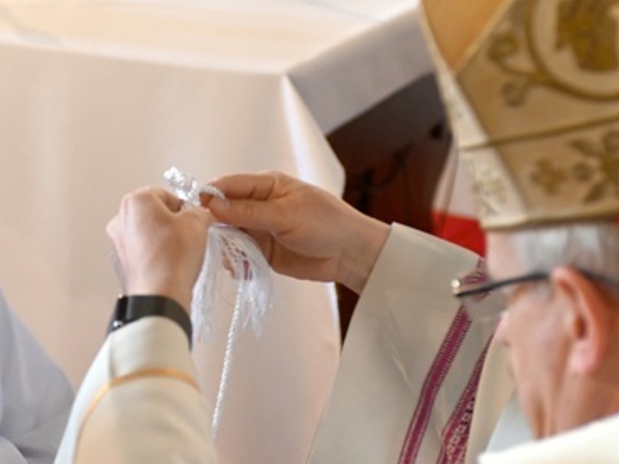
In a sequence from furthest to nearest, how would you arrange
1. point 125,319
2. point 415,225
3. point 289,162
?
point 415,225, point 289,162, point 125,319

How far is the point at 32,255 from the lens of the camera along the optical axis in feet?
10.7

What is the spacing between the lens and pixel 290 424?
315 centimetres

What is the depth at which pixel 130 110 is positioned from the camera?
3153 millimetres

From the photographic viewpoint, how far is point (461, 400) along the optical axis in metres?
2.13

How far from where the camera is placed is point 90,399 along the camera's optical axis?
1567 mm

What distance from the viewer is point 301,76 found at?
10.3 ft

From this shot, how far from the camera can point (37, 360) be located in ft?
8.55

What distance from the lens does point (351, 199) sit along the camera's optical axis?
3.89 metres

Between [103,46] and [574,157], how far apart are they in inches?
79.9

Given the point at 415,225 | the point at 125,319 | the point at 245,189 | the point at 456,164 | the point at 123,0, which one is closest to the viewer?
the point at 125,319

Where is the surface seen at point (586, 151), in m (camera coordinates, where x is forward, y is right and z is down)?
(1.32, 0.24, -0.07)

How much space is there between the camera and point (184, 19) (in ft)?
11.6

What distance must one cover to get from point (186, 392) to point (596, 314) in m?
0.44

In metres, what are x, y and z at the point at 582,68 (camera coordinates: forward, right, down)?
(1.31, 0.23, -0.14)

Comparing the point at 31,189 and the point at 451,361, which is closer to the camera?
the point at 451,361

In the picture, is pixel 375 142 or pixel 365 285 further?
pixel 375 142

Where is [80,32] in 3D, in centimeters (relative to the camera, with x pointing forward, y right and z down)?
(331, -50, -43)

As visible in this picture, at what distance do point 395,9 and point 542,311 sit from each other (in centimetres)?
250

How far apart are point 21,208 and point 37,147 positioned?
0.46 feet

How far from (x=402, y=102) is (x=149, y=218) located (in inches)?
90.9

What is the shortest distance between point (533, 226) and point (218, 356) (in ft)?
5.95

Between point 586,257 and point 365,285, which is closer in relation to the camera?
point 586,257
